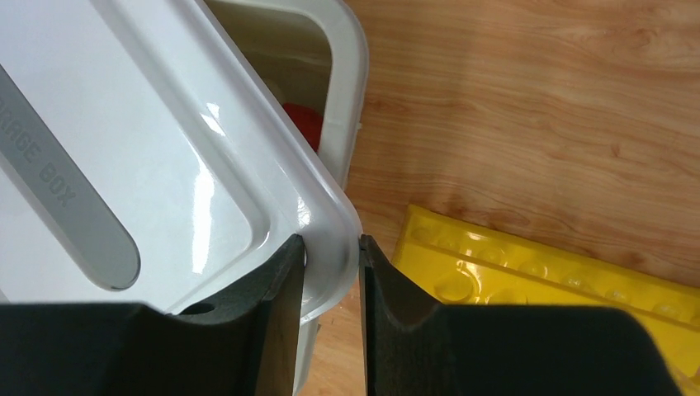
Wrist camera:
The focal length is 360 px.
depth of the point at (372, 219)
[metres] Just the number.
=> 0.306
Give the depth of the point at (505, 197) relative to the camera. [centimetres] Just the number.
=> 27.7
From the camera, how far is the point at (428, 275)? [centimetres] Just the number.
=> 28.8
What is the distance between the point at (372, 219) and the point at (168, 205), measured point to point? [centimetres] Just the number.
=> 17.8
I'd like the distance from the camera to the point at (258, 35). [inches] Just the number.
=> 8.3
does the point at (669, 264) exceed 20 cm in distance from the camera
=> Yes
